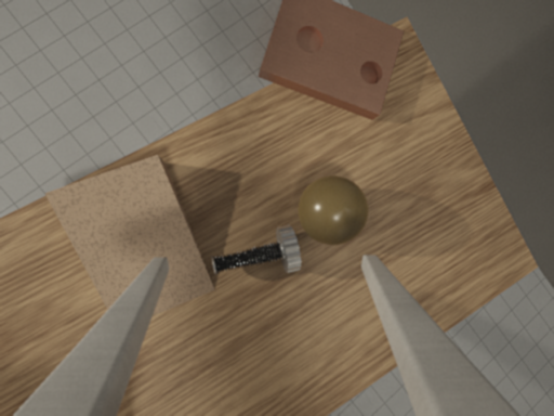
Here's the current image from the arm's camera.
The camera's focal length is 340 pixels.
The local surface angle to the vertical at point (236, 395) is 90°.
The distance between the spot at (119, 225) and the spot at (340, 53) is 17.6 cm.
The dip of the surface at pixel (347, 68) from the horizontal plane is 0°.
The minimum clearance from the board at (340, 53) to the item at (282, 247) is 8.9 cm.
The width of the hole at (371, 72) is 1.6 cm.
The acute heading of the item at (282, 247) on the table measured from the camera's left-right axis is 12°.
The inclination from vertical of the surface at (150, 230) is 75°.
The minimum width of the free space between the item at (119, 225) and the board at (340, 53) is 8.4 cm.
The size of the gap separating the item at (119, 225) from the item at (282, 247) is 0.7 cm.
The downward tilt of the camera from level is 80°.
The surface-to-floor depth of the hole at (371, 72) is 0.8 cm.
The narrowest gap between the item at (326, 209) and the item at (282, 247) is 0.6 cm.
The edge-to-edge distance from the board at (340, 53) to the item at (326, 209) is 5.2 cm.
